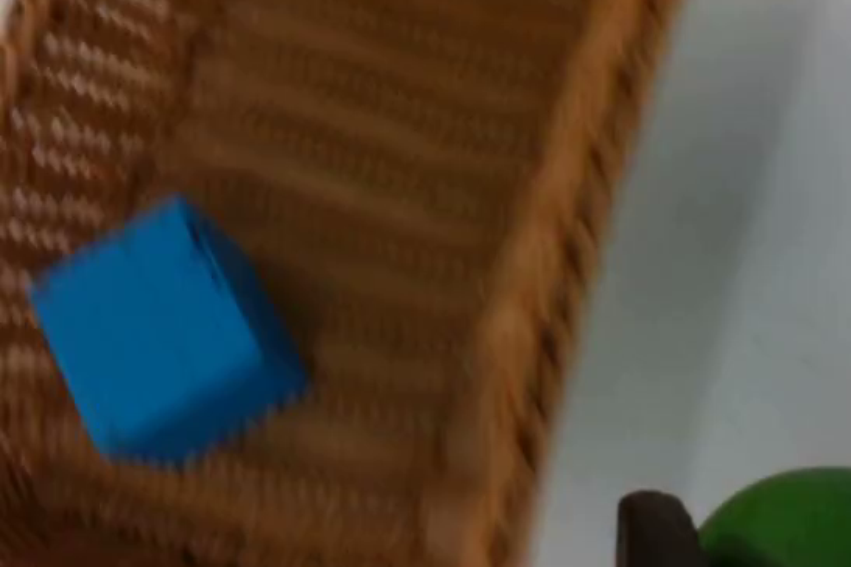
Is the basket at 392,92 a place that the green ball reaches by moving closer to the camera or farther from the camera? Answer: farther
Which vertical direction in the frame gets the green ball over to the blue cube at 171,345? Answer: up
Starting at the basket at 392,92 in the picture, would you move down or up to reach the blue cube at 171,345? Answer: down
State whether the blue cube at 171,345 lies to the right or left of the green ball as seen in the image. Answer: left
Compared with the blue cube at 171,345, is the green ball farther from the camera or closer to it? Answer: closer
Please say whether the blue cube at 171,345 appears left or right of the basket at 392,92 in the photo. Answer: left
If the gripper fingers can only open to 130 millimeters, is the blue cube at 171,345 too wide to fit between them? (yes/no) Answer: no
